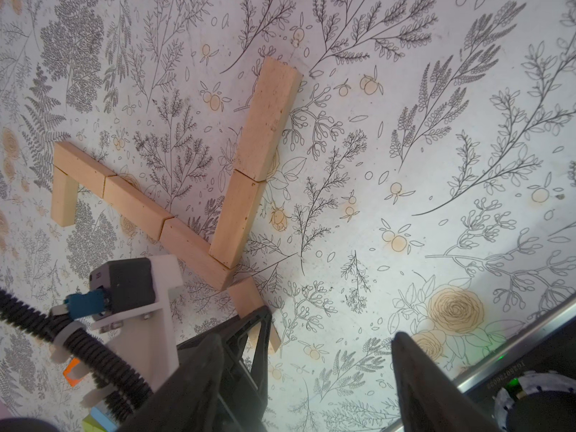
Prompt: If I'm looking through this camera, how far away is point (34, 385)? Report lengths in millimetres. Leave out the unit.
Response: 549

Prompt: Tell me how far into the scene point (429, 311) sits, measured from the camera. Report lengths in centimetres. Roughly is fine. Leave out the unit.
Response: 19

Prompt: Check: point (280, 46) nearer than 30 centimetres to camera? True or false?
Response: True.

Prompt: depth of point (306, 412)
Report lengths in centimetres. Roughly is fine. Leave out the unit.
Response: 27

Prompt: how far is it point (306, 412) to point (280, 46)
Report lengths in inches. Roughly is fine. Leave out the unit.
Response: 14

